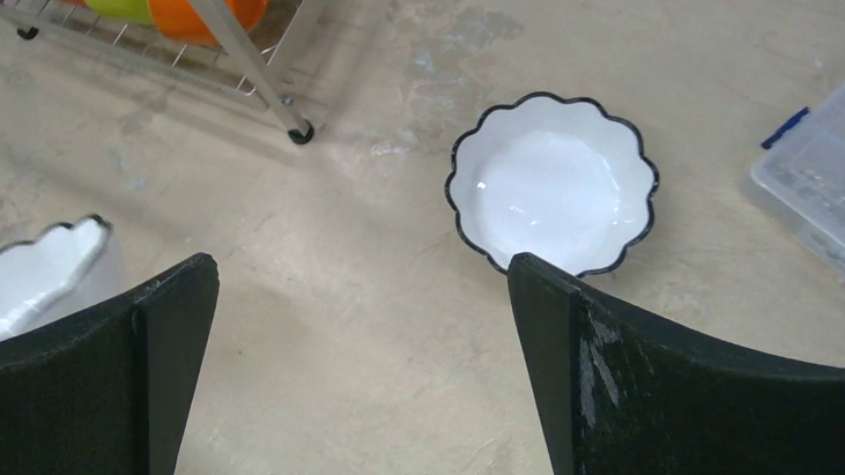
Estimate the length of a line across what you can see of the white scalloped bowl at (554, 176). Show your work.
Actual span ~ 13.8 cm
Edge pixels: (449, 178), (655, 188)
Apparent span = sqrt((655 - 449)**2 + (188 - 178)**2) = 206 px
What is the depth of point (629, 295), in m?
0.358
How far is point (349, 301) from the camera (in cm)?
40.4
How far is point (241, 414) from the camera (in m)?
0.398
